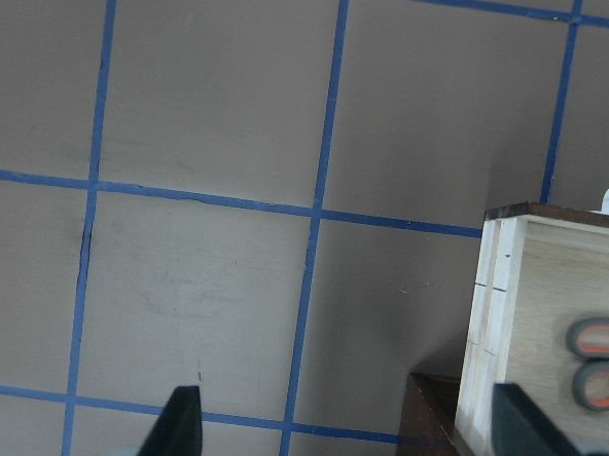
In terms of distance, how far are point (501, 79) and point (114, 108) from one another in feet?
1.35

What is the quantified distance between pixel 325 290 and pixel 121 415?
10.42 inches

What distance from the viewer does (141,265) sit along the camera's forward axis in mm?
517

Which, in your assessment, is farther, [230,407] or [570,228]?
[230,407]

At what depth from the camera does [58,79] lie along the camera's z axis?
0.50 meters

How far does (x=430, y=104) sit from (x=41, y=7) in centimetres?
42.2

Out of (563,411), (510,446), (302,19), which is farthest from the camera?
(302,19)

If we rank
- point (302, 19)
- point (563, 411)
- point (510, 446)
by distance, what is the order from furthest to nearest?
point (302, 19), point (563, 411), point (510, 446)

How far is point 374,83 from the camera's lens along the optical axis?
502 millimetres

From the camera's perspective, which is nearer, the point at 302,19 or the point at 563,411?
the point at 563,411

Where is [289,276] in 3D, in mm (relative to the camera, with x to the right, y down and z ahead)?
(-16, 53, 517)

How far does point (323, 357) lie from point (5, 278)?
1.169 feet

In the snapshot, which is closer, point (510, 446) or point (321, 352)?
point (510, 446)

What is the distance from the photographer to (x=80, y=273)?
1.698 feet

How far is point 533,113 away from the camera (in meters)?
0.50

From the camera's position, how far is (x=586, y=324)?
0.40 meters

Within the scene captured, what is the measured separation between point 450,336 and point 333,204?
193 mm

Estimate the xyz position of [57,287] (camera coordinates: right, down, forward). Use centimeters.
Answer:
(-26.8, 6.4, 51.9)

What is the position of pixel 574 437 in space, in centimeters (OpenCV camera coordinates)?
(22.7, 17.6, 40.0)

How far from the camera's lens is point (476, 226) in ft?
1.68

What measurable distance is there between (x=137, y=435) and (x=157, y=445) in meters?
0.48

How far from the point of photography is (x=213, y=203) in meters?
0.51

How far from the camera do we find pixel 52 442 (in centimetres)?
53.2
